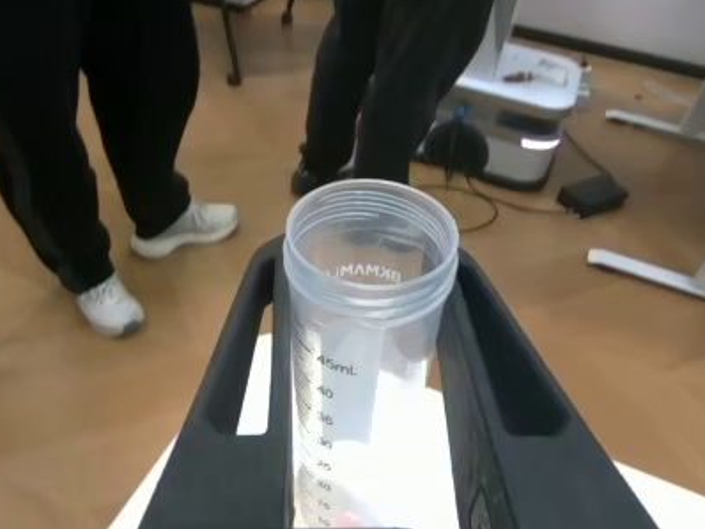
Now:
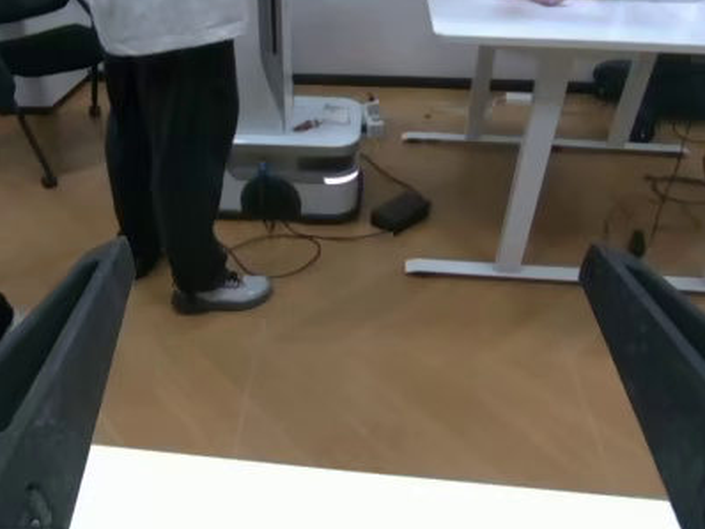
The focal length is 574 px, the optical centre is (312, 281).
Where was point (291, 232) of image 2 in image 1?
[469, 188]
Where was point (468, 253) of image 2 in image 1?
[662, 259]
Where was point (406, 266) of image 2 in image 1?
[589, 255]
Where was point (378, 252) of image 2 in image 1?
[558, 231]
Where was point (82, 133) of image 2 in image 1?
[268, 38]
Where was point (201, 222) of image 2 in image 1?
[400, 153]
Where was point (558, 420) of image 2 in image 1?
out of view
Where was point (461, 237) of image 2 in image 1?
[656, 240]
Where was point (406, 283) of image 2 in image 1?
[585, 273]
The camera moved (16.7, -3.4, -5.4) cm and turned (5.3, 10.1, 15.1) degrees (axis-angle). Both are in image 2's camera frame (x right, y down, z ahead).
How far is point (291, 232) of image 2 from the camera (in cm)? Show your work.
In image 1: (469, 188)
Lens distortion: small
With the camera's turn undone = (469, 188) rotated by (-5.3, -10.1, -15.1) degrees = (343, 220)
Shift in x = 343 - 291 = 52 px
Pixels from centre = 343 - 312 = 31 px
Depth = (focal length * move right - pixels from centre * move ahead) / shift = (574 * 16.7 - 31 * (-5.4)) / 52 = (9585.8 - (-167.4)) / 52 = 9753.2 / 52 = 187.6 cm
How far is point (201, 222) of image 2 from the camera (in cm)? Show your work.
In image 1: (400, 153)
Lens distortion: small
With the camera's turn undone = (400, 153) rotated by (-5.3, -10.1, -15.1) degrees = (270, 203)
Shift in x = 270 - 201 = 69 px
Pixels from centre = 270 - 312 = -42 px
Depth = (focal length * move right - pixels from centre * move ahead) / shift = (574 * 16.7 - (-42) * (-5.4)) / 69 = (9585.8 - 226.8) / 69 = 9359 / 69 = 135.6 cm
